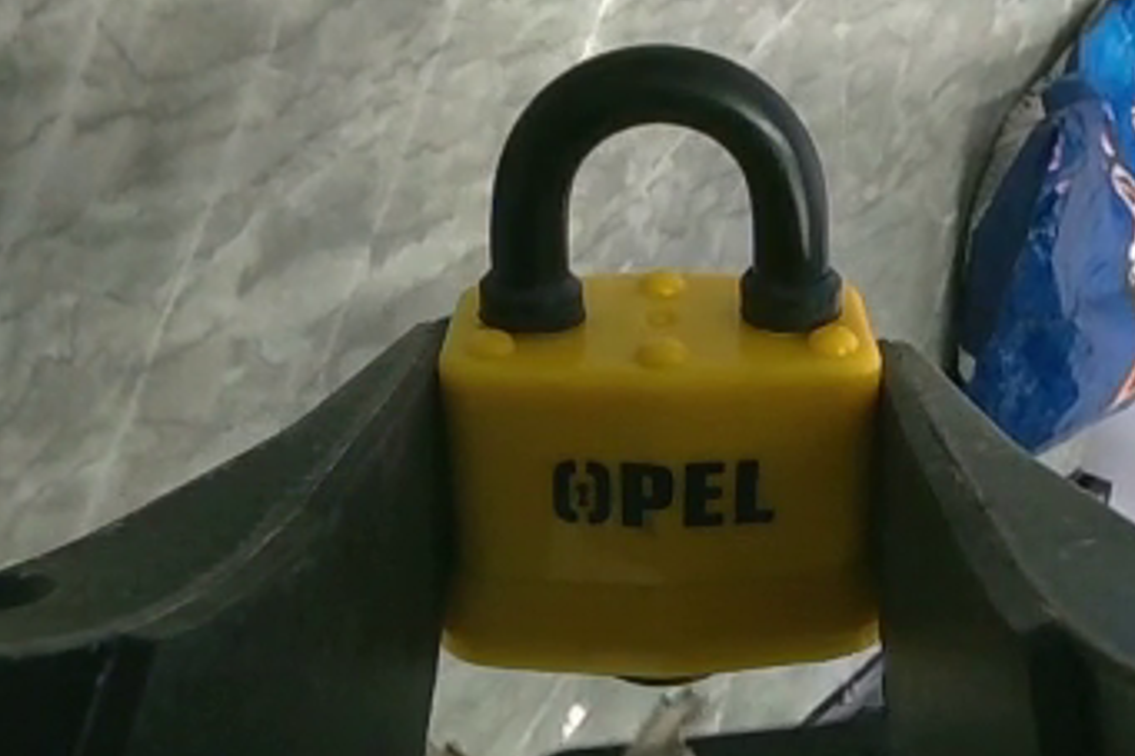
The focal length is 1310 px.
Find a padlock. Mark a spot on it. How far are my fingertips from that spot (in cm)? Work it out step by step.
Where the fingertips would meet: pixel (676, 363), depth ≈ 14.9 cm
Padlock: pixel (654, 431), depth ≈ 12.3 cm
Forward = object depth - fingertip depth = 12.3 - 14.9 = -2.6 cm
Right of the fingertips ≈ -0.1 cm
Down from the fingertips ≈ 0.3 cm
Total distance = √(forward² + right² + down²) = √((-2.6)² + (-0.1)² + 0.3²) = 2.6 cm
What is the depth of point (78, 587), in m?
0.076
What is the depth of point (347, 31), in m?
0.218
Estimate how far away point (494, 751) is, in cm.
30.5
